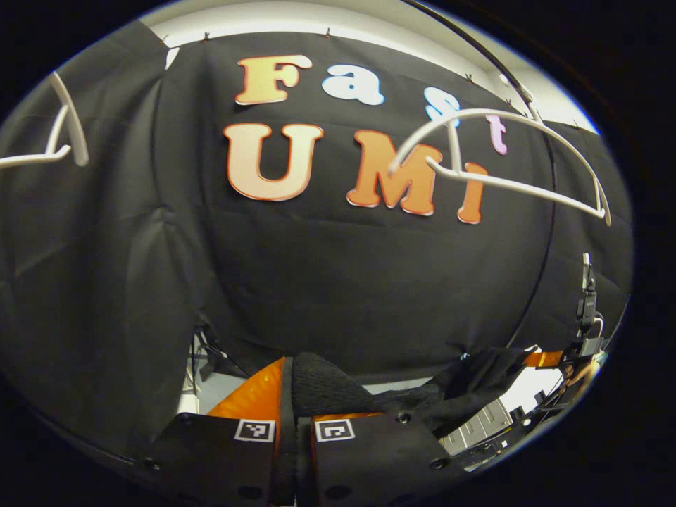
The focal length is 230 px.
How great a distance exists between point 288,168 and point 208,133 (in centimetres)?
34.1

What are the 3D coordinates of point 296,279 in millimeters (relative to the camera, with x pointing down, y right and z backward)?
(115, -156, -843)

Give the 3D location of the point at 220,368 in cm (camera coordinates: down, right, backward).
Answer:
(76.6, -64.1, -101.0)

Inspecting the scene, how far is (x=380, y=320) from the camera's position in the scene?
3.095 feet

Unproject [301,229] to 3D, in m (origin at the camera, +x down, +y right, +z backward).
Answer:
(-0.094, -0.126, -0.778)

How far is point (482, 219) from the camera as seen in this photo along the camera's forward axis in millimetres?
842

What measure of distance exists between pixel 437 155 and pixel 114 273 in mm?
1215

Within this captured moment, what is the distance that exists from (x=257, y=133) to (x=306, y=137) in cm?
17.0

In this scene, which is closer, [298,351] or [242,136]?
[242,136]

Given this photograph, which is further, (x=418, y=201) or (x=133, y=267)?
(x=418, y=201)

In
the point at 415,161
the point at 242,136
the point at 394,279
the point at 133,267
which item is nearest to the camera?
the point at 133,267

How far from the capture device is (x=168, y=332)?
647mm

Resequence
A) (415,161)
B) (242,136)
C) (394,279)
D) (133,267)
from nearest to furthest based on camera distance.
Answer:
(133,267) < (242,136) < (415,161) < (394,279)

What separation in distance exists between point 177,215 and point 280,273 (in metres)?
0.469

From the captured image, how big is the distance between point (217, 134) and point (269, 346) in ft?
3.447

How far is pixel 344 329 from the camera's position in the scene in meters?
0.948

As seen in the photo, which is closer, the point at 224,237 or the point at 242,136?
the point at 242,136

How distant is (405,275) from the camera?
2.883ft

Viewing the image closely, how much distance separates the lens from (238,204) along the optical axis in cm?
71.1

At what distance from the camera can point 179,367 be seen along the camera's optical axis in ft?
2.256

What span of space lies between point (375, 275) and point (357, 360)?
541 mm

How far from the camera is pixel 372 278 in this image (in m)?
0.869

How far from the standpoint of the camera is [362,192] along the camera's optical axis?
755 millimetres
